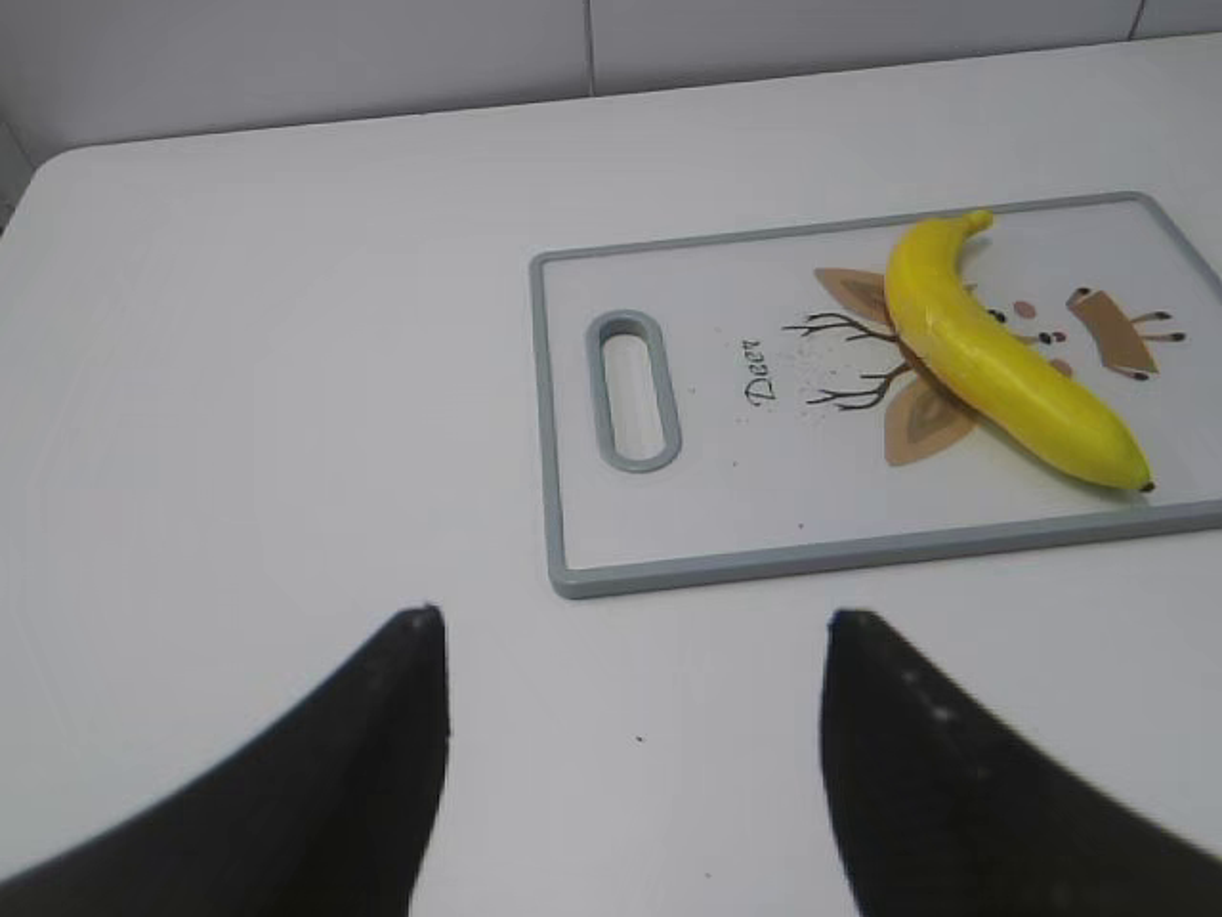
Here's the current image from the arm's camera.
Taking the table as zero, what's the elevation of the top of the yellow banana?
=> 0.038 m
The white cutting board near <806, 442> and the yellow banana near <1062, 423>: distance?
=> 0.108 m
